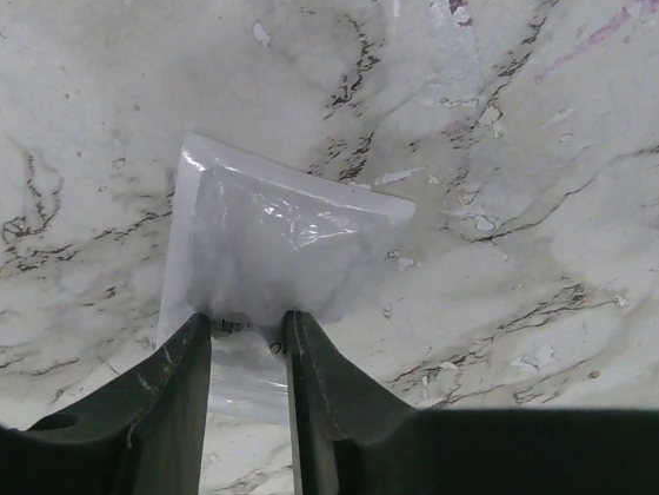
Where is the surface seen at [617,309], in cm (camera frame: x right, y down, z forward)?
(8.9, 1.9, 16.7)

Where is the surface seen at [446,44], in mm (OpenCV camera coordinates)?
(24, -42, 109)

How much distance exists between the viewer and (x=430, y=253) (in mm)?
143

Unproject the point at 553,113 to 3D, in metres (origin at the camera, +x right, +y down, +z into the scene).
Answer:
(0.051, -0.031, 0.123)

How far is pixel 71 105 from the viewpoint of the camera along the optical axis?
0.105 m

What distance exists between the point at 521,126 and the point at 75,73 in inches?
3.92

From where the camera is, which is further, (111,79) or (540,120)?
(540,120)

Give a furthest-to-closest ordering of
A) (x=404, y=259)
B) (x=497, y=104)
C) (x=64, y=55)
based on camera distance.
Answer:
(x=404, y=259) > (x=497, y=104) > (x=64, y=55)

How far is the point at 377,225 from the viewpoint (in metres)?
0.132

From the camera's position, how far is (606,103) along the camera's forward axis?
12.3 centimetres

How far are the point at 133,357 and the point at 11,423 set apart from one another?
5.7 cm

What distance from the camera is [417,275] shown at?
0.147 metres

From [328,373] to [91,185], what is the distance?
0.071 meters

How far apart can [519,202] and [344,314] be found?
5.6cm

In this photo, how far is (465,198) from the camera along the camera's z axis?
0.134 metres

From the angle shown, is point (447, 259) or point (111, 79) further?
point (447, 259)

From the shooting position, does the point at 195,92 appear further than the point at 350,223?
No

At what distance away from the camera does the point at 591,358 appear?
0.180m

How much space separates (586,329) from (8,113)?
0.174 metres

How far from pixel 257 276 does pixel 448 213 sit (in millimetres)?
52

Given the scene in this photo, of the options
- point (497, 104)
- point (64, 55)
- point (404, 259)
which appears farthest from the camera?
point (404, 259)

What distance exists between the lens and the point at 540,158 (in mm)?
129

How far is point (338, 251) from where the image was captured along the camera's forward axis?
13.3 cm
